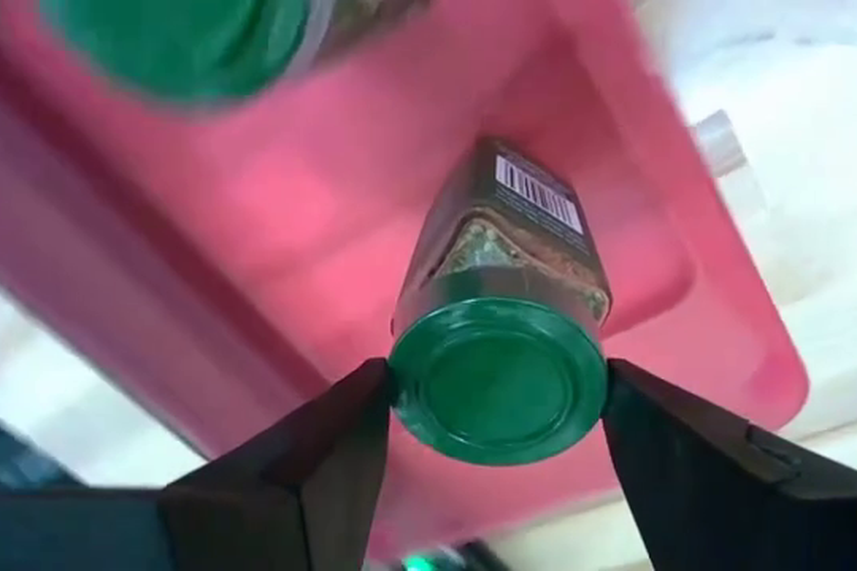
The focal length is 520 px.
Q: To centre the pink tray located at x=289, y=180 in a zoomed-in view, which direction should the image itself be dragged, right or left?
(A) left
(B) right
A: B
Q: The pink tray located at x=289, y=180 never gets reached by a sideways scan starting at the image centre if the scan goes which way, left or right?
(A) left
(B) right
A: B
